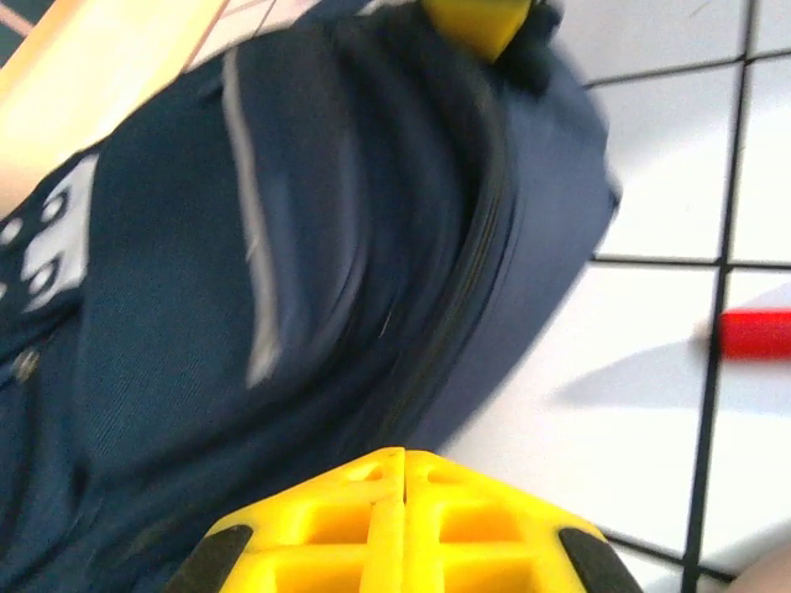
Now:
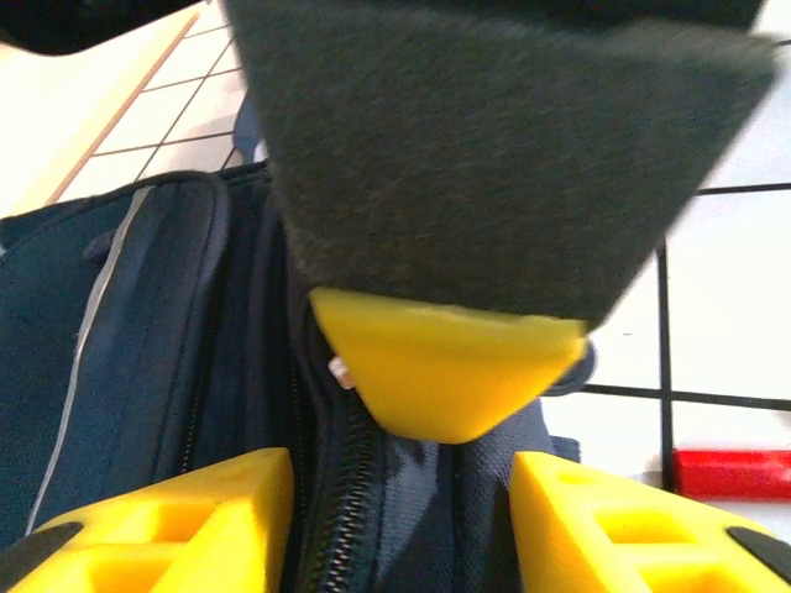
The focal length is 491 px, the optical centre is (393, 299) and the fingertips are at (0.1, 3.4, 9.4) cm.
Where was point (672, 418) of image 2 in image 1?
[728, 285]
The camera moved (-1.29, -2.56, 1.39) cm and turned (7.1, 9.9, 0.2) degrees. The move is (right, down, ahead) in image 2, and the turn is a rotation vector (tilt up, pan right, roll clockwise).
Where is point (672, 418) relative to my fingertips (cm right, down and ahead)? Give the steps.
Match in image 1: (728, 285)
Lens distortion: small
Without the rotation = (728, 285) rotated by (-7.1, -9.9, -0.2) degrees = (617, 344)
Disparity in y = 344 - 418 = -74 px
Pixels from centre = 344 - 299 = 45 px
Depth = (focal length * move down - pixels from centre * move ahead) / disparity = (491 * (-2.56) - 45 * 1.39) / (-74) = (-1256.96 - 62.55) / (-74) = -1319.51 / (-74) = 17.8 cm
Right of the camera ≈ 10.3 cm
Down from the camera ≈ 4.4 cm
From the fingertips = (right, down, depth) - fingertips = (10.3, 4.4, 17.8) - (0.1, 3.4, 9.4) = (10.2, 1.0, 8.4) cm
Between the fingers? no
